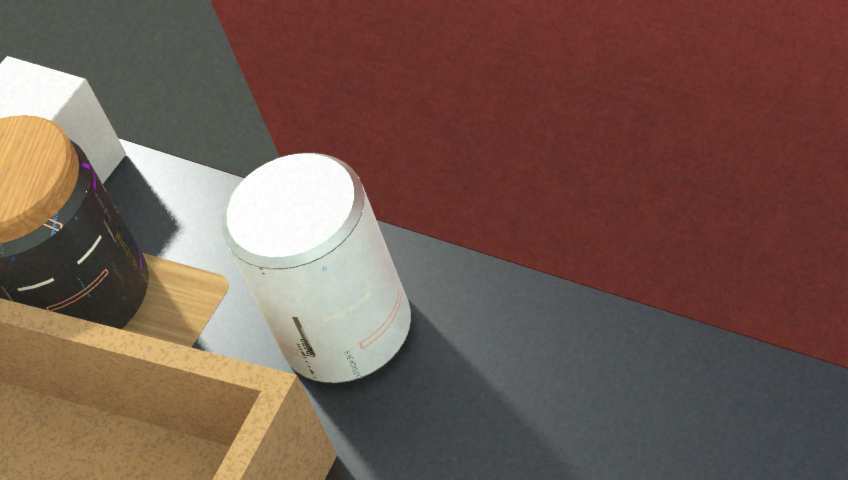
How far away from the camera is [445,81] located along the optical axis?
144.0 centimetres

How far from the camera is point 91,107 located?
102.4 cm

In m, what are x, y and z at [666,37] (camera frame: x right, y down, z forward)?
(0.176, -0.147, 1.248)

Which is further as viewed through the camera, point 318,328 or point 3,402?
point 3,402

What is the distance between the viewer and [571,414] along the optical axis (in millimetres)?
875

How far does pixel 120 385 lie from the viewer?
35.50 inches

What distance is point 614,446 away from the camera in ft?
2.813

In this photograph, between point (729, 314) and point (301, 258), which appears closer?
point (301, 258)

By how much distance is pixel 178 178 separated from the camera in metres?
1.042

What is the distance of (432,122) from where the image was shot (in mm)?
1500

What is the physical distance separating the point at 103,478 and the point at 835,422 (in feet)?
1.246

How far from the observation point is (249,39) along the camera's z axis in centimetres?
154.8

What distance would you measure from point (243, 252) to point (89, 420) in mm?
161

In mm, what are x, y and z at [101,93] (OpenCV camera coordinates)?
(-438, -199, 2338)

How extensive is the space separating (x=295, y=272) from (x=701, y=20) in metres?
0.485

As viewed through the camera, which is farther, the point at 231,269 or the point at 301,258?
the point at 231,269

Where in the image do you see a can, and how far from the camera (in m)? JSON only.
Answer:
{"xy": [318, 266], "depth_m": 0.840}

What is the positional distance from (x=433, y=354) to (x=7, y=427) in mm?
241
